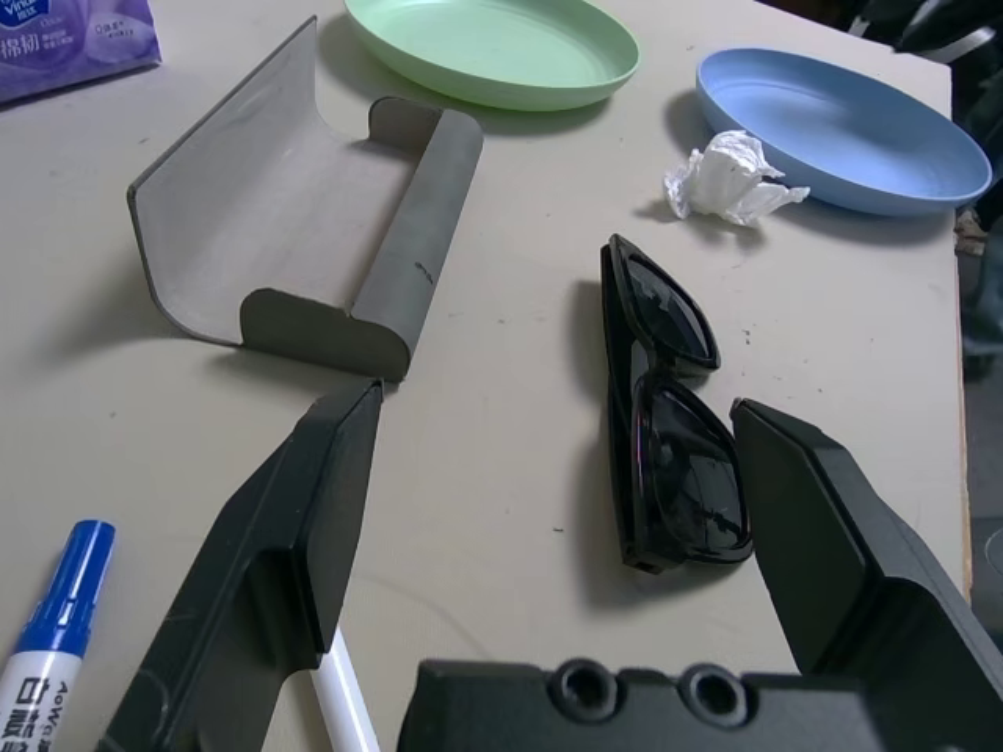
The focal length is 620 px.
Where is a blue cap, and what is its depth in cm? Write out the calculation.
Position in the image: (57, 627)
Opposite edges: (49, 651), (110, 526)
Apparent span = sqrt((110 - 49)^2 + (651 - 526)^2) = 139 px
Physical span: about 3.2 cm
Depth = focal length * physical span / apparent span = 620 * 3.2 / 139 = 14.3 cm
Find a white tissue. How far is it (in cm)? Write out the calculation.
Position in the image: (718, 180)
Opposite edges: (711, 140), (752, 223)
Apparent span = sqrt((752 - 711)^2 + (223 - 140)^2) = 93 px
Physical span: about 5.0 cm
Depth = focal length * physical span / apparent span = 620 * 5.0 / 93 = 33.3 cm
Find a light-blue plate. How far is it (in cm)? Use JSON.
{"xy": [848, 137], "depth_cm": 44.9}
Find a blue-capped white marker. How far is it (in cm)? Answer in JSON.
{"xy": [47, 658], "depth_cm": 13.3}
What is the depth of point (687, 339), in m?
0.247
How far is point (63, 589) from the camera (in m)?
0.145
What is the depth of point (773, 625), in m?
0.189
